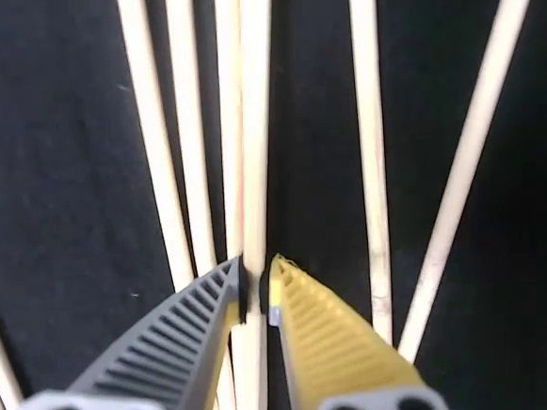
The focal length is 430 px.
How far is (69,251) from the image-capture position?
122 mm

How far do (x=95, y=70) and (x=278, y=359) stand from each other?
0.103 meters

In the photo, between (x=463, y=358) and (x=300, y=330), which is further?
(x=463, y=358)

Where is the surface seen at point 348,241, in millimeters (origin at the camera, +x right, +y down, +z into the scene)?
(21, 10, 122)

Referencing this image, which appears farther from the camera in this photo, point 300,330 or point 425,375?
point 425,375

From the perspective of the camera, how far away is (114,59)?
10.2 centimetres

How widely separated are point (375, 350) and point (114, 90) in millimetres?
86

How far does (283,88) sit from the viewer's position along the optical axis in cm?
10.9

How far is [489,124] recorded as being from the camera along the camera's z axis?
0.110m

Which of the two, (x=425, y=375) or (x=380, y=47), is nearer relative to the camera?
(x=380, y=47)

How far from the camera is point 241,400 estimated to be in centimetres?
14.9

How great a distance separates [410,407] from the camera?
3.01 inches

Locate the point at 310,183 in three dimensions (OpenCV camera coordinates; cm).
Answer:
(1.0, -0.6, 11.8)

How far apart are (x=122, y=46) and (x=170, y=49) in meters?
0.011

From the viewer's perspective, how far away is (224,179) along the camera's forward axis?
119 millimetres

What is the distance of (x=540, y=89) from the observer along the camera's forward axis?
0.106 meters

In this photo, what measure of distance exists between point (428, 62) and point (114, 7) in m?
0.075

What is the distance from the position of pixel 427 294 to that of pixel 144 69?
10.1 cm

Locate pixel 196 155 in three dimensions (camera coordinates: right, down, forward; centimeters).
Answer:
(-2.1, -1.3, 11.4)

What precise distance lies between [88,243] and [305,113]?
71 millimetres

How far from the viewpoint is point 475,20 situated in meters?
0.102
